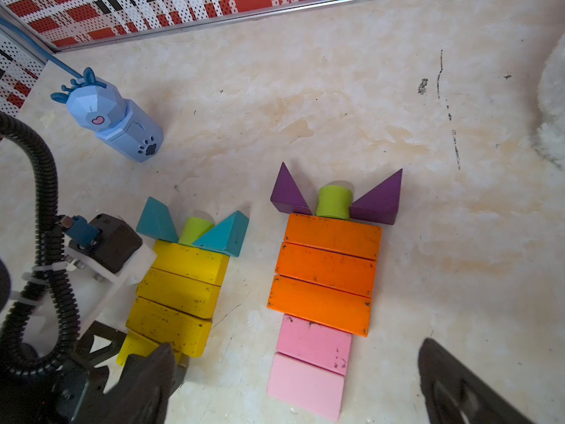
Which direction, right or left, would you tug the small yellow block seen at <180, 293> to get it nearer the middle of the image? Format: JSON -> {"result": "right"}
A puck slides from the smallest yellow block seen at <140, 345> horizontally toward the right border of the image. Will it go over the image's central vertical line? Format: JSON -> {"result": "yes"}
